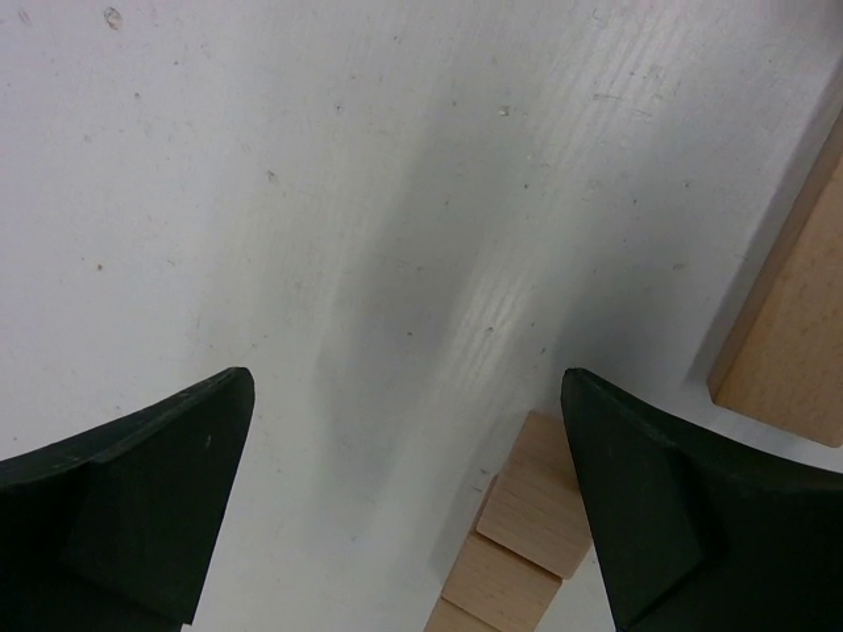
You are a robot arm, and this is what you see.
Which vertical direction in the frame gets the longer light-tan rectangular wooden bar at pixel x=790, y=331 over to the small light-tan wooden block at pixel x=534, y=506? down
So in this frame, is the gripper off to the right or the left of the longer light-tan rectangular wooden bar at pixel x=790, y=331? left
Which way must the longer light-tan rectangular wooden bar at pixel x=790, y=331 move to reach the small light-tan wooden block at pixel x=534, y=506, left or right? left
